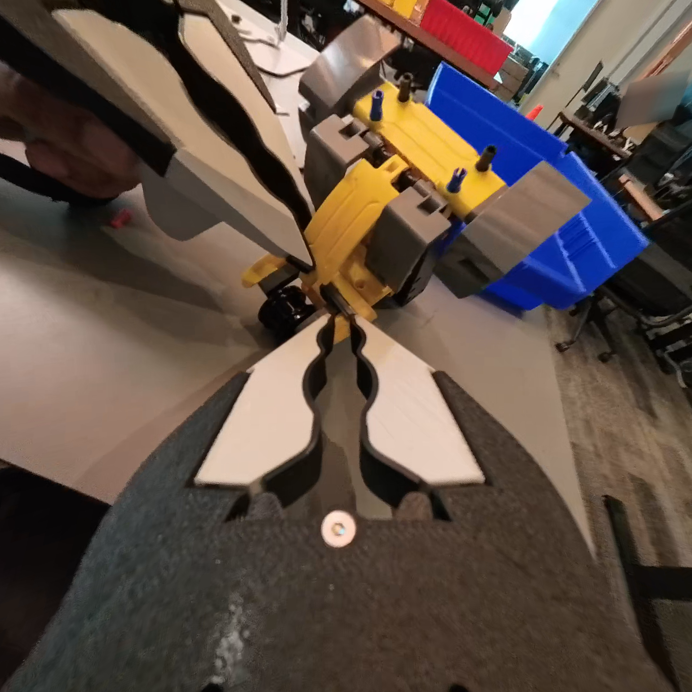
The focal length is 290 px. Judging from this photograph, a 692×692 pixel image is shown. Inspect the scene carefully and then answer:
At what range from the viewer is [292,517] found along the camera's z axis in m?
0.130

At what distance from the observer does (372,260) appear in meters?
0.141

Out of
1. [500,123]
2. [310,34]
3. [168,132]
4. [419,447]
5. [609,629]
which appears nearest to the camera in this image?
[609,629]

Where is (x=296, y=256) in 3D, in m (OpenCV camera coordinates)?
(-0.022, -0.041, 0.132)

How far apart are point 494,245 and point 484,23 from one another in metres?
2.183

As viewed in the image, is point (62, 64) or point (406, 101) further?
point (406, 101)

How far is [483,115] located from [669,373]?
2924mm

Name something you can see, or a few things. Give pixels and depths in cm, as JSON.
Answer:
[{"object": "black wheel", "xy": [284, 307], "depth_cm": 15.8}, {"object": "model", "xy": [423, 142], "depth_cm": 12.6}, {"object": "table", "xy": [93, 355], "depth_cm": 13.4}]

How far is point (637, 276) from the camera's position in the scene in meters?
1.505

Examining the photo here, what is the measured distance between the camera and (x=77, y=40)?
8.2cm

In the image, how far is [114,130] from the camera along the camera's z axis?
0.091 m

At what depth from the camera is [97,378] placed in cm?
13.0

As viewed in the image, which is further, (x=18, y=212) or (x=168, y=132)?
(x=18, y=212)

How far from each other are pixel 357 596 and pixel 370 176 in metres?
0.136

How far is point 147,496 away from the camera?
2.39 inches

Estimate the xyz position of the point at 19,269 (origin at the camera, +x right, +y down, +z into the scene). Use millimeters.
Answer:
(-160, -38, 142)

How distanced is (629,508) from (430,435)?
71.04 inches

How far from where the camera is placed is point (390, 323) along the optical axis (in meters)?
0.224
